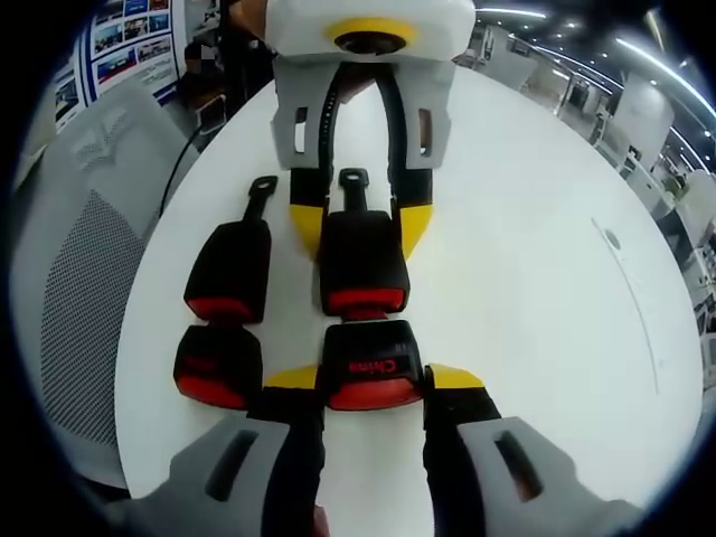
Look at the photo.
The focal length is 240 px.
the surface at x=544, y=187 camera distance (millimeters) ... 274
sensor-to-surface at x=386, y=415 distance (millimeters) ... 117
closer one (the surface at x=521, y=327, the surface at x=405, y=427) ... surface at x=405, y=427
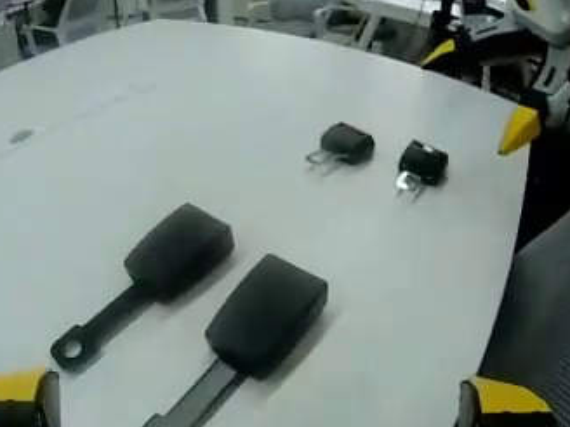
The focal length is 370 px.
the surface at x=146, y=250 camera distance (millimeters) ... 242
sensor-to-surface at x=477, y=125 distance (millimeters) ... 488
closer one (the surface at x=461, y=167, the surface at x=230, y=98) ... surface at x=461, y=167
